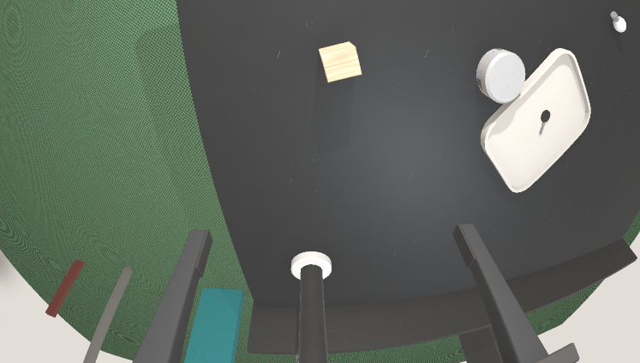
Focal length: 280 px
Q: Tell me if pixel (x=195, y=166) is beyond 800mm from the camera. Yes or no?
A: Yes
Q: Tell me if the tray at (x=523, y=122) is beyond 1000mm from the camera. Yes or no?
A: No
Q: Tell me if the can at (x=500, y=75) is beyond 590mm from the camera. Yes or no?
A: No
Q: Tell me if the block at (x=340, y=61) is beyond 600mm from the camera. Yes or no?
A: No
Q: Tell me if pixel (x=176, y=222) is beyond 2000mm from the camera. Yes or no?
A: No
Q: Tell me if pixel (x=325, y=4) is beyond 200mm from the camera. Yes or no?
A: Yes
